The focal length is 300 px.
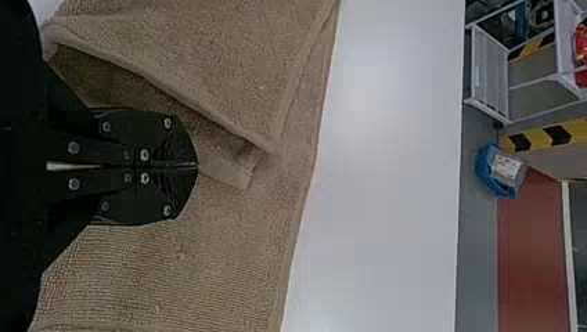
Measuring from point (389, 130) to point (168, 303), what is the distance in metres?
0.260

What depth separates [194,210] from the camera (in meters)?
0.213

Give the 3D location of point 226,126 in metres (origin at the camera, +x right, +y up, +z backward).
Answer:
(-0.051, 0.027, -0.215)

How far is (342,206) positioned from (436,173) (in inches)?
5.54

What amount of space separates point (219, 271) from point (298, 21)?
8.75 inches

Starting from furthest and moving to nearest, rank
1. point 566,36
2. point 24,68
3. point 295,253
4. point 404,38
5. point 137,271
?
1. point 566,36
2. point 404,38
3. point 295,253
4. point 137,271
5. point 24,68

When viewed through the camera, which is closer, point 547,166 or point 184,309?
point 184,309

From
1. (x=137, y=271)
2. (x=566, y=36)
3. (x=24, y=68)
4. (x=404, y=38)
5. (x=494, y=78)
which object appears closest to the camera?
(x=24, y=68)

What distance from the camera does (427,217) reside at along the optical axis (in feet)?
1.085

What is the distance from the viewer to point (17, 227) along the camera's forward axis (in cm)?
9.5

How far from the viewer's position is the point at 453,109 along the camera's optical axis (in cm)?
38.3

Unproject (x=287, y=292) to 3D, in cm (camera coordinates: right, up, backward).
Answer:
(-0.9, -10.4, -24.4)

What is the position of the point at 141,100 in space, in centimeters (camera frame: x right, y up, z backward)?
(-10.6, 4.4, -20.3)

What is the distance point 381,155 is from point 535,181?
2381 mm

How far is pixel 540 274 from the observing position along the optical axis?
1.940m

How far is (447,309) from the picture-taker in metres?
0.321

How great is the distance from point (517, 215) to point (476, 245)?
49.7 centimetres

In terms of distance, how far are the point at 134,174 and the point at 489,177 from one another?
1.975 metres

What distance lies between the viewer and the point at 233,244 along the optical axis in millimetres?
223

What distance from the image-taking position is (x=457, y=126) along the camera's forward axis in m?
0.381

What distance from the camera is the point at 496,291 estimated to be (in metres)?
1.690

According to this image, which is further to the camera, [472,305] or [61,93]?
[472,305]

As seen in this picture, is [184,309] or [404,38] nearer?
[184,309]
